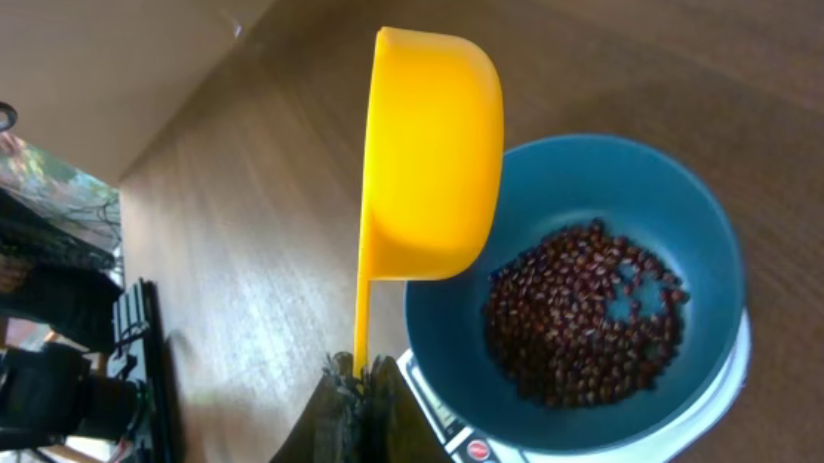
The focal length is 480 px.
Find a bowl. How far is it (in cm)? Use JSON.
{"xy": [577, 178], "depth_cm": 29.1}
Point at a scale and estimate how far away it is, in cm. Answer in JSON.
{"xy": [466, 445], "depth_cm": 31.5}
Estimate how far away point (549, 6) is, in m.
0.475
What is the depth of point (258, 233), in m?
0.592
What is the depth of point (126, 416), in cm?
50.4
